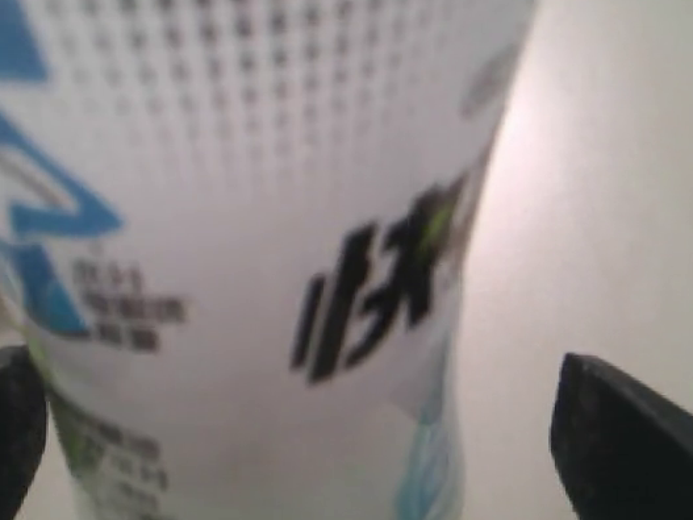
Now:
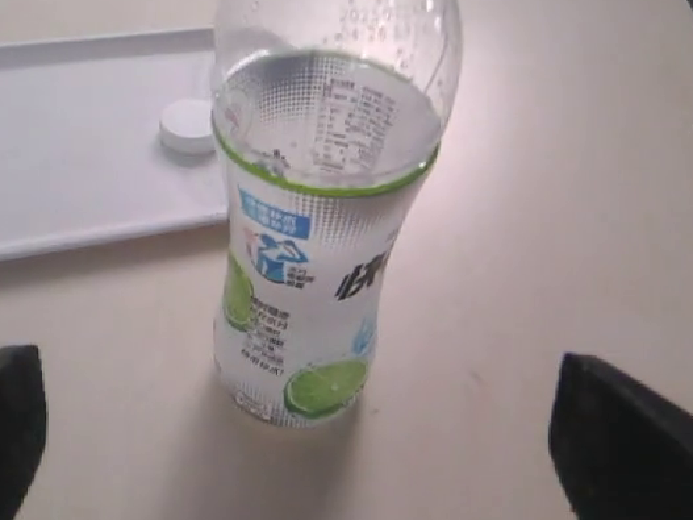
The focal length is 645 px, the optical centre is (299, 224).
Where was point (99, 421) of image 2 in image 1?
out of view
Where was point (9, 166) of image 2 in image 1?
out of view
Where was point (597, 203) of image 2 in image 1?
out of view
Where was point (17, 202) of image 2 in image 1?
out of view
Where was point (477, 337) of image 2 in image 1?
[688, 397]
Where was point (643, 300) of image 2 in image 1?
out of view
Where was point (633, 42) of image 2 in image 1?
out of view
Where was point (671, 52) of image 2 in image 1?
out of view
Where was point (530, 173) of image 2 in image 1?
out of view
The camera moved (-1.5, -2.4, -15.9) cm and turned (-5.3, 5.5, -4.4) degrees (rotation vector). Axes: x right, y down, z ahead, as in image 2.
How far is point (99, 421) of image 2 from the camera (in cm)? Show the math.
Same point in image 1: out of view, so can't triangulate
Depth ≈ 28.0 cm
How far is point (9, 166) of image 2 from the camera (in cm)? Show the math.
Same point in image 1: out of view, so can't triangulate
Depth ≈ 38.1 cm
